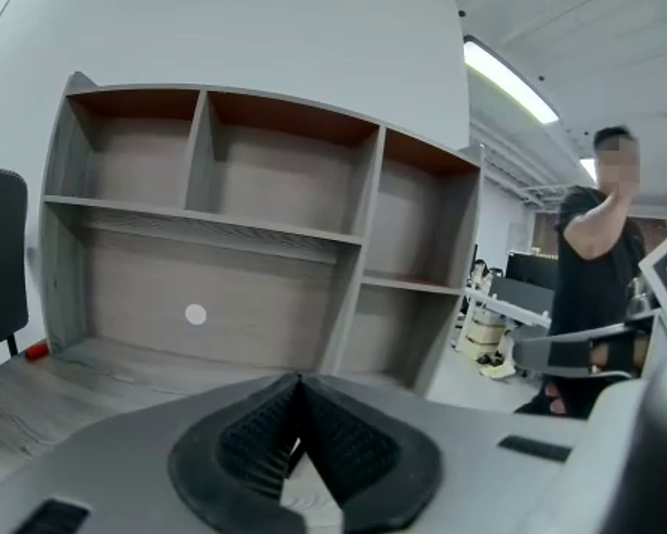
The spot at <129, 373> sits 12.5 inches from the camera.
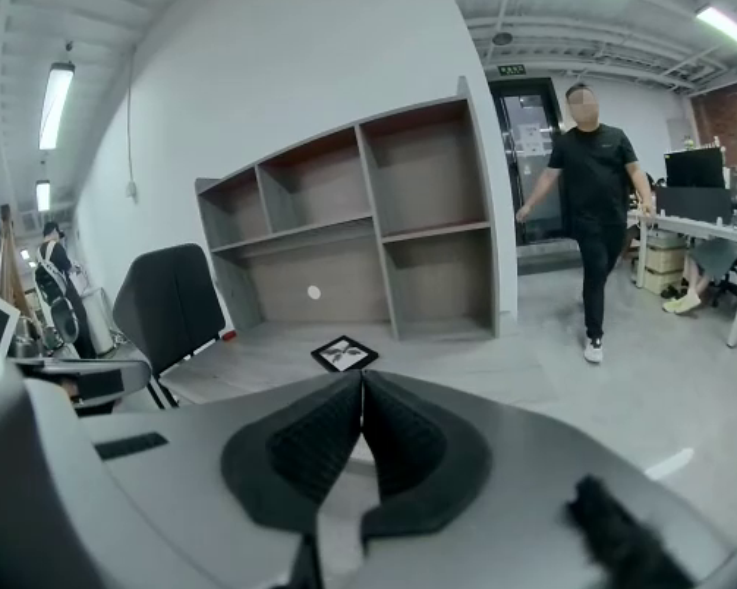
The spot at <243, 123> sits 23.4 inches from the camera.
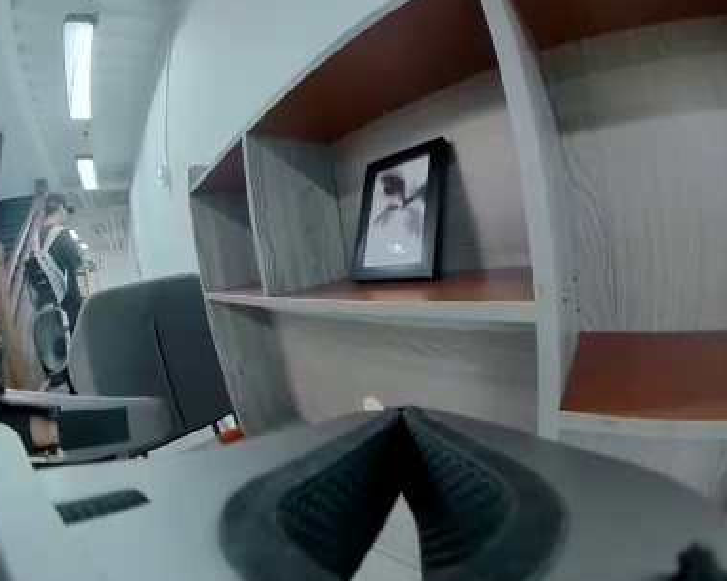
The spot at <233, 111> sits 24.8 inches from the camera.
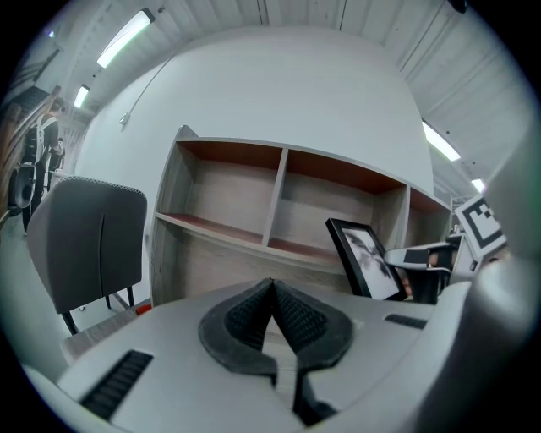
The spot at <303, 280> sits 14.1 inches from the camera.
